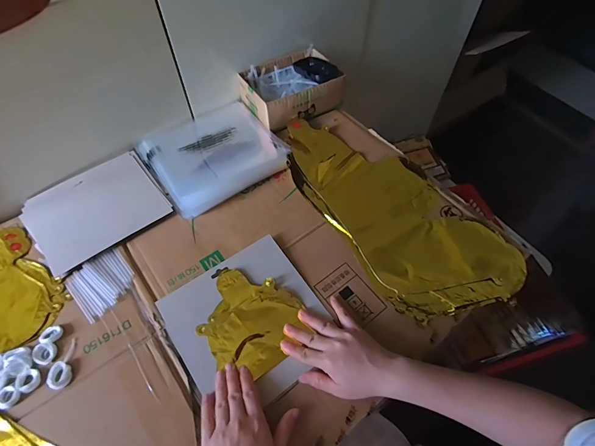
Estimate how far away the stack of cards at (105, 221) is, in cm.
57.4
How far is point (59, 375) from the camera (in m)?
0.426
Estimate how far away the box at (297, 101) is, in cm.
69.5
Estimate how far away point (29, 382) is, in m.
0.425
